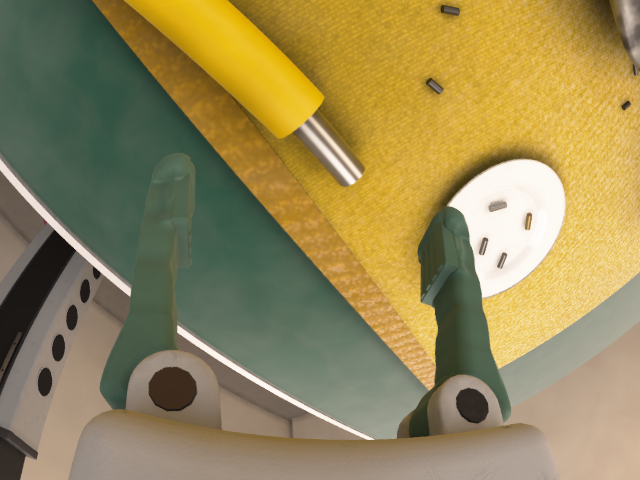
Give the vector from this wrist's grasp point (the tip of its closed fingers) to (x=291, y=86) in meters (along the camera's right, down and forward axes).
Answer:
(-0.013, -0.063, 0.014)

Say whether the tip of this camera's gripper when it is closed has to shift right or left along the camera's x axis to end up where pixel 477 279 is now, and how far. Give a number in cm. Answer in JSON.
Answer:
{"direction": "right", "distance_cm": 5.8}

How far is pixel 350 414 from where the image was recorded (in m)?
0.474

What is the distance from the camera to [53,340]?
17.28 inches

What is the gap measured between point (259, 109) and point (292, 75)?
0.080 feet

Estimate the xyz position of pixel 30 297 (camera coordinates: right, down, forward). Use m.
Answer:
(-0.590, 0.117, 0.464)

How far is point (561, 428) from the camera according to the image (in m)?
1.099

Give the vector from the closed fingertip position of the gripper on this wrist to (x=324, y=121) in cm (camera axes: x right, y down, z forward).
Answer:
(0.4, -5.2, 3.7)

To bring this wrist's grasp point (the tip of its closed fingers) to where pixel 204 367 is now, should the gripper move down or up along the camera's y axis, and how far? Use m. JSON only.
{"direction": "down", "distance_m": 0.039}

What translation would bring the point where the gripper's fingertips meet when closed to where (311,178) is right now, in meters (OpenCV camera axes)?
(-0.004, -0.027, 0.082)

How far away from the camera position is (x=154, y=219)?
9.0 cm

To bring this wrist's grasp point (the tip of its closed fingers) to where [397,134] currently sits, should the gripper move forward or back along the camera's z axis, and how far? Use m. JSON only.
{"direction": "forward", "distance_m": 0.068}

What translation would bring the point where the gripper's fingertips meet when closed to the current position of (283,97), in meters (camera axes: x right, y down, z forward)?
(-0.017, -0.057, 0.015)

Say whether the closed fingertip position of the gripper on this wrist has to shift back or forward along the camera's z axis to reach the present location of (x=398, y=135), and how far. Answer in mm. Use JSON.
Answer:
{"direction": "forward", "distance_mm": 69}

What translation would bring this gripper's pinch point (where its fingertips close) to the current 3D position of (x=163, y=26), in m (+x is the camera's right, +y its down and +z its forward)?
(-0.076, -0.092, -0.012)

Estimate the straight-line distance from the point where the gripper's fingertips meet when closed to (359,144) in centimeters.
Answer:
9.0

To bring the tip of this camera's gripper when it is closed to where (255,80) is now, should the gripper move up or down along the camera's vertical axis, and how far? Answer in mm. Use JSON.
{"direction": "up", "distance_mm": 64}

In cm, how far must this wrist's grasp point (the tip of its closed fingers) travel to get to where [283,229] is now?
12.1

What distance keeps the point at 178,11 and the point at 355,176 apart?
0.135 meters
